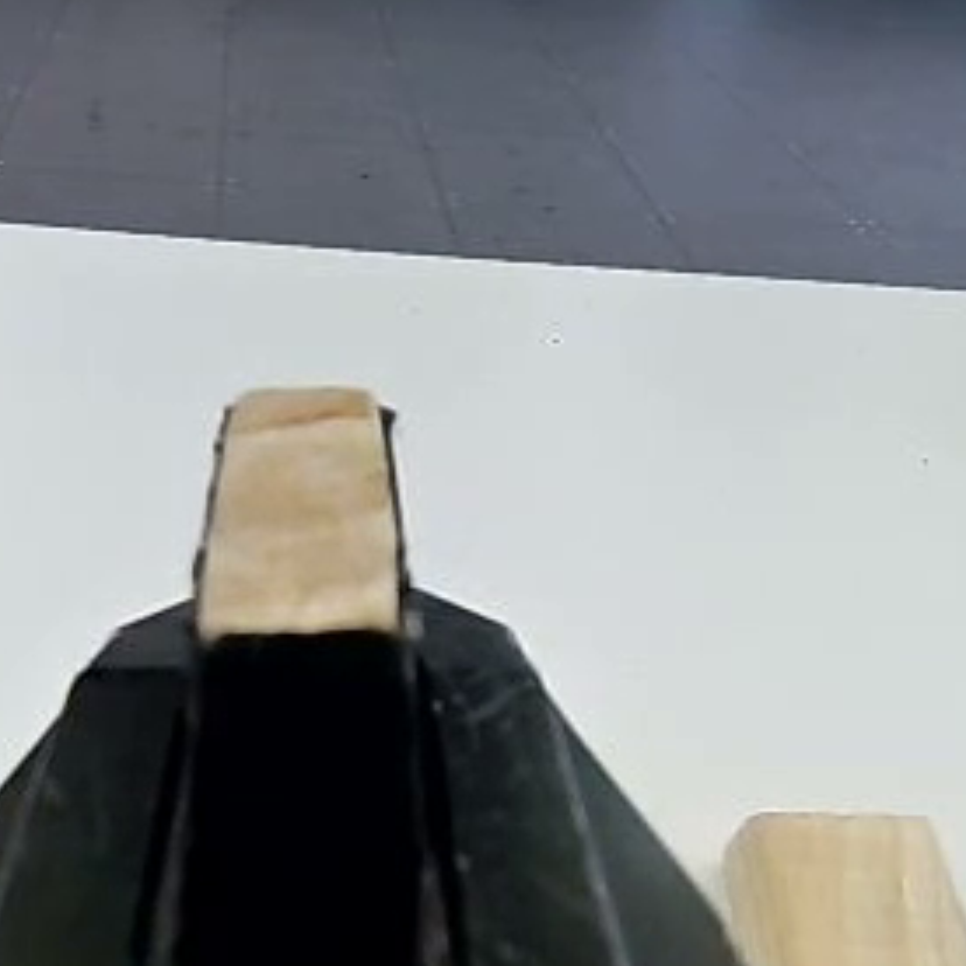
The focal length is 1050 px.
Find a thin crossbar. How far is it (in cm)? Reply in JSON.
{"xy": [302, 495], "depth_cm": 7.7}
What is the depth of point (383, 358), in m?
0.35
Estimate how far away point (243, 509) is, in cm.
7.6
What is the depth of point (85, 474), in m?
0.29
